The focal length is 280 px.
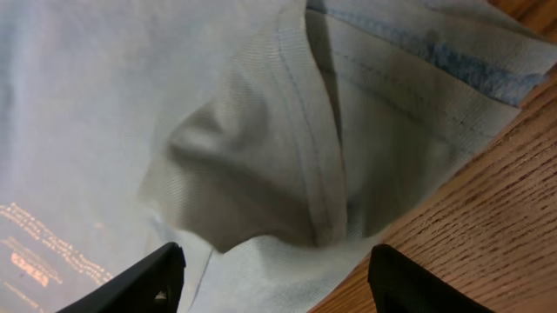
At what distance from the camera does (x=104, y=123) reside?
15.1 cm

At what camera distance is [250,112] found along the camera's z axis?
117 millimetres

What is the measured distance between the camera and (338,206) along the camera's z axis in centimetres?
11.9

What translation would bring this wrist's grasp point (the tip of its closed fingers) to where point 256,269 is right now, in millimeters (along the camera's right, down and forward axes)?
(-11, 28, 60)

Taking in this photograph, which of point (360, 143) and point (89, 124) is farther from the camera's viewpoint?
point (89, 124)

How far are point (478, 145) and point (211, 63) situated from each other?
0.342 ft

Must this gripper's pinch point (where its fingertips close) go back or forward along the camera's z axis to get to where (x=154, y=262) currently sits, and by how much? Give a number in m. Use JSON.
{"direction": "back", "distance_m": 0.019}

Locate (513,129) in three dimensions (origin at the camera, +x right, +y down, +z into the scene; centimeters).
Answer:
(7.7, -0.9, 9.1)

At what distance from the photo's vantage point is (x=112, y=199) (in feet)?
0.571

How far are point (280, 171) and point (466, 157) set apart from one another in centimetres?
6.9

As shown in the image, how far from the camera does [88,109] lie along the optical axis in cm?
15.1

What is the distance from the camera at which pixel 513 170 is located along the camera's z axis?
9.5 centimetres

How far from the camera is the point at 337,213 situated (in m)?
0.121

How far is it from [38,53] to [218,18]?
11.1cm

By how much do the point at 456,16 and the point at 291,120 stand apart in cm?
6.3

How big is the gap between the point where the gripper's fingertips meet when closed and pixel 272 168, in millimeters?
41

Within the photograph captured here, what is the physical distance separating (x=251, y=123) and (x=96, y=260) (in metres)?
0.178

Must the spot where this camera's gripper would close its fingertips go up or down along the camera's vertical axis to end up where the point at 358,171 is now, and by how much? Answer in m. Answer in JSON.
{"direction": "up", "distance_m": 0.028}

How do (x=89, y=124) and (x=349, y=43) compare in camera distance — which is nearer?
(x=349, y=43)

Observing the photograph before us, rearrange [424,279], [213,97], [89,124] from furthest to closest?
[89,124], [213,97], [424,279]

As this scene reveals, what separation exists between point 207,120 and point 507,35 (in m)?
0.109

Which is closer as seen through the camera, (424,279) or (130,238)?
(424,279)

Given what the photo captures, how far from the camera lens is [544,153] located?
90 millimetres

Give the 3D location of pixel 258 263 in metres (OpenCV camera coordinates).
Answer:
(-0.010, 0.059, 0.152)

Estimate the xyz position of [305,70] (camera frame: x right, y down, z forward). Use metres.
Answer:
(0.011, -0.031, 0.104)

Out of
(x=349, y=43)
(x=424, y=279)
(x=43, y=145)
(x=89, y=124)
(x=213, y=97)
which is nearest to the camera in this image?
(x=424, y=279)

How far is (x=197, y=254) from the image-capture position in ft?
0.546
